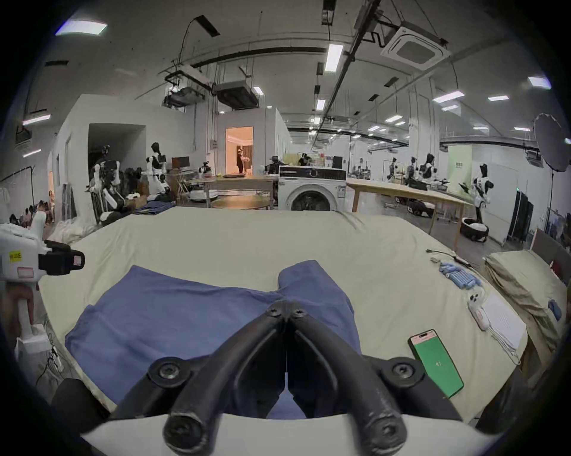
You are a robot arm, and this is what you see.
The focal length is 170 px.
the spot at pixel [203, 256]/the spot at pixel [156, 189] closer to camera: the spot at pixel [203, 256]
the spot at pixel [248, 139] to the spot at pixel [380, 260] depth separation: 5.56 m
farther target (the spot at pixel [404, 347], the spot at pixel [376, 273]): the spot at pixel [376, 273]
camera-to-spot at pixel [229, 88] distance: 3.76 m
